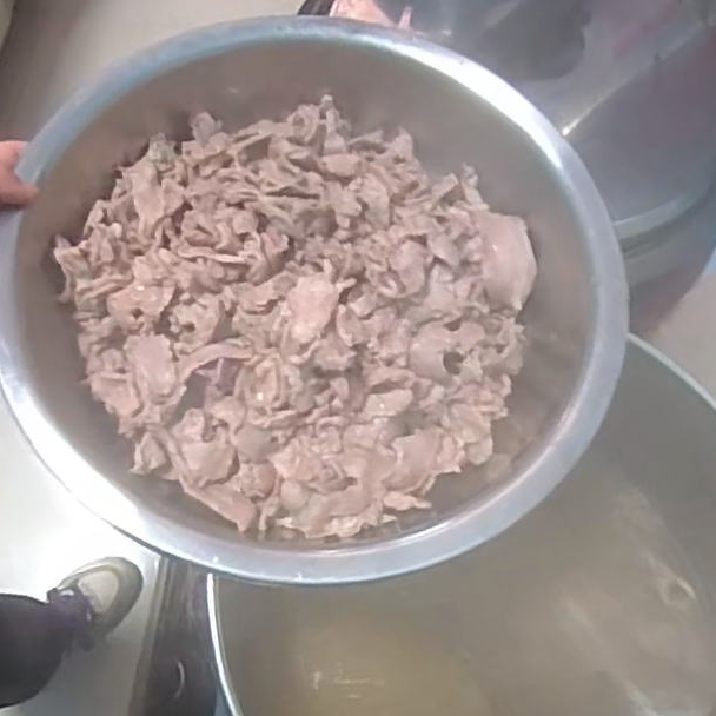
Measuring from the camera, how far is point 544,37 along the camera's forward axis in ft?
2.352

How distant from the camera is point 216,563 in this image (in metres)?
0.381

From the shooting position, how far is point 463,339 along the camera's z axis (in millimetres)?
479

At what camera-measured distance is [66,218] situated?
50.3cm

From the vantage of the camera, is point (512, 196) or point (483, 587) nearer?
point (512, 196)

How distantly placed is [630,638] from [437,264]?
0.328 meters

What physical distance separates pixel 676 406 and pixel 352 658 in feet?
1.096

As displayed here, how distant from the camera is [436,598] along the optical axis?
665 millimetres

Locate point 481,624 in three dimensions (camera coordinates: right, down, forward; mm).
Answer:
(97, 214, 649)

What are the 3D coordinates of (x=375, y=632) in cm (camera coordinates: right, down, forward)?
(1.1, 22.9, 66.3)

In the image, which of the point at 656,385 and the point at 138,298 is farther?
the point at 656,385

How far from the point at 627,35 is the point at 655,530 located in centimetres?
59.7

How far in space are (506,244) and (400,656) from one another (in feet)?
1.160

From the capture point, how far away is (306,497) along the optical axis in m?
0.449

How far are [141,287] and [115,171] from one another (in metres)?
0.110

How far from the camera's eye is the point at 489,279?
51.5cm

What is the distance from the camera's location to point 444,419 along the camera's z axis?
49.4 cm

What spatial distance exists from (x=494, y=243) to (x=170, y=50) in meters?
0.266

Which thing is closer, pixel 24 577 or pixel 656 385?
pixel 656 385

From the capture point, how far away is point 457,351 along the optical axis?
0.478m

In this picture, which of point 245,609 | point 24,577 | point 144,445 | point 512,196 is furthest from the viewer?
point 24,577

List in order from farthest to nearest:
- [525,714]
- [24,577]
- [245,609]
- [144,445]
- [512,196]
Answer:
[24,577] > [245,609] > [525,714] > [512,196] > [144,445]

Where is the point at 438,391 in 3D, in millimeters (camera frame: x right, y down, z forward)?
(49, 19, 483)
